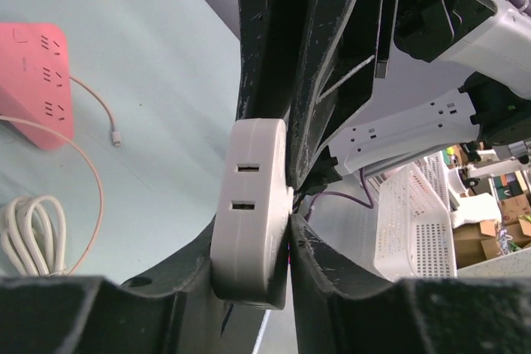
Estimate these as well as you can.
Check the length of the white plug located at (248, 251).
2.5 inches
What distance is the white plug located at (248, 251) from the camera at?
3.9 inches
